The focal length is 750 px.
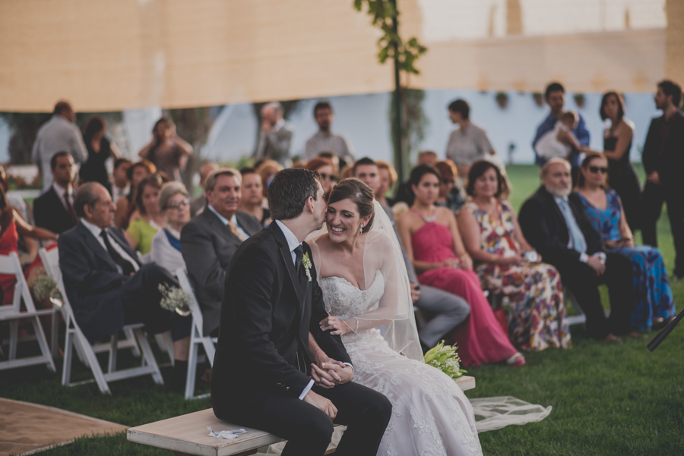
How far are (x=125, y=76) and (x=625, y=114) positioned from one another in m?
6.66

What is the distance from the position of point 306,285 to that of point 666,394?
3.00 metres

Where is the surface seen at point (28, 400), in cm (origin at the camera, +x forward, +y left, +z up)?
(557, 232, -127)

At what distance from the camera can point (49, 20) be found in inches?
404

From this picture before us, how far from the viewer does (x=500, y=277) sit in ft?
22.9

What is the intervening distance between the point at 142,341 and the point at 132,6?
5716mm

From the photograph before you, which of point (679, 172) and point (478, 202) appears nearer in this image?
point (478, 202)

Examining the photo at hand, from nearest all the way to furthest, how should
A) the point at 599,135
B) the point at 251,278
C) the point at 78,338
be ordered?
the point at 251,278 → the point at 78,338 → the point at 599,135

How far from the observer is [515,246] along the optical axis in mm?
7301

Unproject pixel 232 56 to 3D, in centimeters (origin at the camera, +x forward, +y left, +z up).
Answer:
(999, 145, 227)

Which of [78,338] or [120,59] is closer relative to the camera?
[78,338]

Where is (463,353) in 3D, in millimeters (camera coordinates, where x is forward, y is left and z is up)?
(6418, -1037, -1066)

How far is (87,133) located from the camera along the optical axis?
10094 mm

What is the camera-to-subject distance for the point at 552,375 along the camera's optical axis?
19.1 feet

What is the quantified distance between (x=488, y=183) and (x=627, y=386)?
2.46m

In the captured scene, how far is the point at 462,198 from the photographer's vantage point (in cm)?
863

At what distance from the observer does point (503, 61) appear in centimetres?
997

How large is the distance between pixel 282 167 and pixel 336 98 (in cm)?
1074

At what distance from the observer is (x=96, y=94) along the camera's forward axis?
10.5m

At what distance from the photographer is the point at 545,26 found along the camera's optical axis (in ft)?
33.0

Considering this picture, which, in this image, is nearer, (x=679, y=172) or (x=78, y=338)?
(x=78, y=338)

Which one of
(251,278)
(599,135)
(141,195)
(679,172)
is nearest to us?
(251,278)

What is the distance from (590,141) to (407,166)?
246cm
